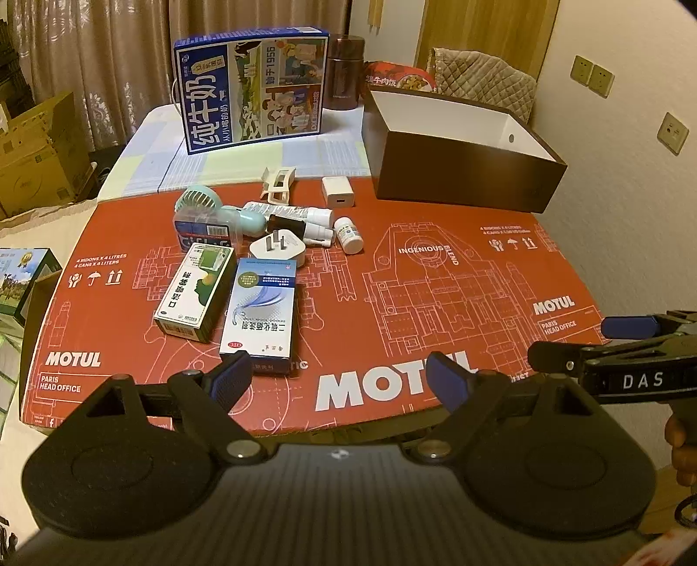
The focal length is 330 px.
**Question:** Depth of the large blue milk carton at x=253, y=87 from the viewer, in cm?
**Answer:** 50.8 centimetres

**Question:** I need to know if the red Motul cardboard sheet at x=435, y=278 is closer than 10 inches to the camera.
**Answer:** No

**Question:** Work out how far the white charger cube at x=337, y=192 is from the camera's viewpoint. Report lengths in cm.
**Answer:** 47.0 centimetres

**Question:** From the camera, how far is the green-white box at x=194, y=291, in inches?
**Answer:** 12.6 inches

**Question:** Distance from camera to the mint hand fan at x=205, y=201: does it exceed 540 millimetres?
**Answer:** No

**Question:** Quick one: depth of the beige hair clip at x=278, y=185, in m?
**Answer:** 0.465 metres

